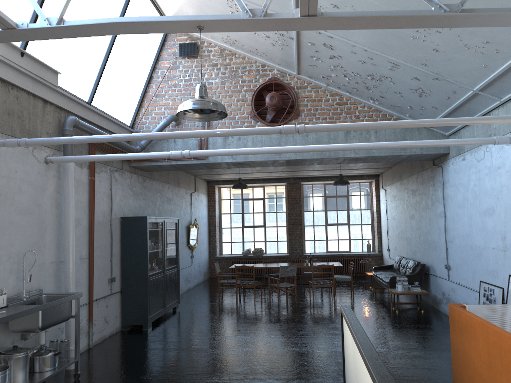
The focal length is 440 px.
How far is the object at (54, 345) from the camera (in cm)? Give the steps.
Edges: (56, 338), (56, 350)
True size ≈ 16.6 cm
Size in pixels = 350 - 338 = 12 px
Depth = focal length * true size / size in pixels = 440 * 16.6 / 12 = 608.7 cm
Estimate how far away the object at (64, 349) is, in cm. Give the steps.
Edges: (64, 338), (64, 359)
True size ≈ 28.8 cm
Size in pixels = 359 - 338 = 21 px
Depth = focal length * true size / size in pixels = 440 * 28.8 / 21 = 603.4 cm
